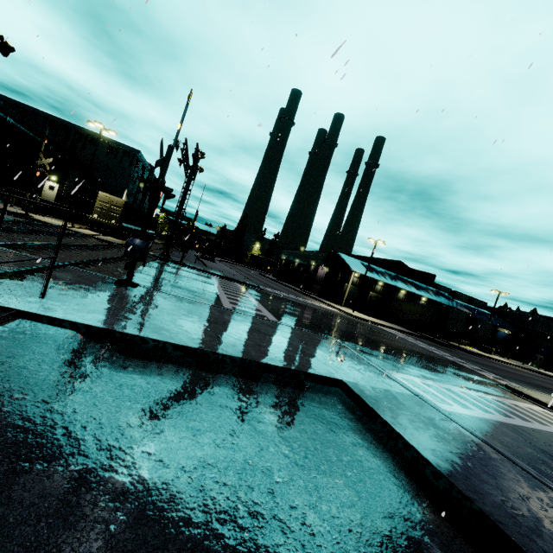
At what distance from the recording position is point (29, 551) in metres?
2.04

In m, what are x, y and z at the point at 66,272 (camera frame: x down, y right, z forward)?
(-0.12, -6.64, 8.73)

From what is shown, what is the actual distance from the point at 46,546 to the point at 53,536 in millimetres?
72

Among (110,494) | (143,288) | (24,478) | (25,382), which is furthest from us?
(143,288)

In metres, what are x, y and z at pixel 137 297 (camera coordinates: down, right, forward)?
(0.66, -4.29, 8.56)

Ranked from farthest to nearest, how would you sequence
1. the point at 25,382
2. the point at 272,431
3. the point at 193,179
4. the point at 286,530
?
the point at 193,179 → the point at 272,431 → the point at 25,382 → the point at 286,530

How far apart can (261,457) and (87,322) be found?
4.18 metres

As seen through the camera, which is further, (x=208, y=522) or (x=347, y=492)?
(x=347, y=492)

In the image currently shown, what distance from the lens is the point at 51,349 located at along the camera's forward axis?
14.6ft

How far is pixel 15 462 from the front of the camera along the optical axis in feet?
8.25

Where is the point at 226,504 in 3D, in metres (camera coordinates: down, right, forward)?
(2.52, -0.55, 3.06)

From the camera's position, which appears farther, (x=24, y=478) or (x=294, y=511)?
(x=294, y=511)

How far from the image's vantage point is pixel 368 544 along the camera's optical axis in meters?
3.14

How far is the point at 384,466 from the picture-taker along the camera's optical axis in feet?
15.7

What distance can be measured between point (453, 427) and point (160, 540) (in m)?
6.51

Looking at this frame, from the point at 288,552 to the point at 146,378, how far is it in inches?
134

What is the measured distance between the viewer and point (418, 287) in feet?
154

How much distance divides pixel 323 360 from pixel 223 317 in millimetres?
3697

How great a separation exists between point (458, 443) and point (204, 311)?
303 inches

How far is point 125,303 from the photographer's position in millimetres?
7539

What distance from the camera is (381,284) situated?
47906mm

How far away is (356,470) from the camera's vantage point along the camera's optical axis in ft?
14.4

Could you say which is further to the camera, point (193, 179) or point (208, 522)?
point (193, 179)
